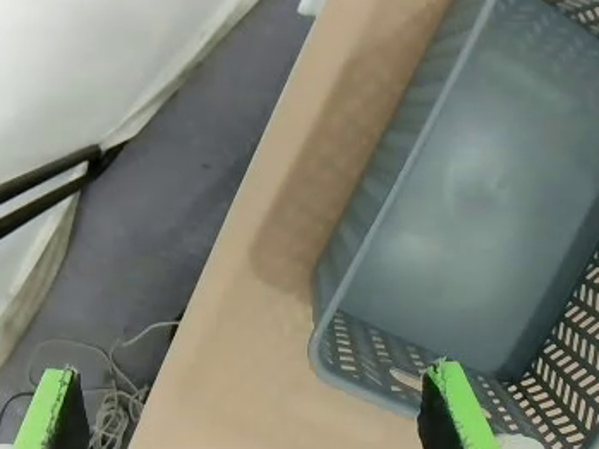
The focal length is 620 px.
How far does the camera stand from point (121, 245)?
1261 millimetres

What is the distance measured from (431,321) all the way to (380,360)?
0.299ft

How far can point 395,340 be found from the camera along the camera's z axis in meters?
0.467

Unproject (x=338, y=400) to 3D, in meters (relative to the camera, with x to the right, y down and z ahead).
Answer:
(0.032, 0.142, 0.490)

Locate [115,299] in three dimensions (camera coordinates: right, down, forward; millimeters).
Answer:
(-390, 161, 1282)

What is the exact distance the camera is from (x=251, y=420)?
487 mm

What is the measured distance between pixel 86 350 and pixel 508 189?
109.3 cm

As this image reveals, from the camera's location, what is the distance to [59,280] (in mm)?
1267

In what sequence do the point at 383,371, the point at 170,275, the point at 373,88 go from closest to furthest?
the point at 383,371
the point at 373,88
the point at 170,275

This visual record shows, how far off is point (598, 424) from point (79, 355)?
1.160m

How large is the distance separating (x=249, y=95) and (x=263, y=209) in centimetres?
80.8

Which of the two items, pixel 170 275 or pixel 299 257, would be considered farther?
pixel 170 275

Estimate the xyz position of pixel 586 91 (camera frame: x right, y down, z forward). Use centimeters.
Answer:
(22.7, -10.4, 45.0)

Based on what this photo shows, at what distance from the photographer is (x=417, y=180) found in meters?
0.456

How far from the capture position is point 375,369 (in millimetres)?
386

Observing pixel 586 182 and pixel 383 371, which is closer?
pixel 383 371

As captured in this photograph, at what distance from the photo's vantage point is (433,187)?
457 mm

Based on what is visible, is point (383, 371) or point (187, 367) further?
point (187, 367)

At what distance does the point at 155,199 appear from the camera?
124.7cm

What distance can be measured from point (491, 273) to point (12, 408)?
124.5cm

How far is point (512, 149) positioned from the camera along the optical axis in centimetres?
45.5

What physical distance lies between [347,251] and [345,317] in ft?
0.324

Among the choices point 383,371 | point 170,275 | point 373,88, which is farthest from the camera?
point 170,275
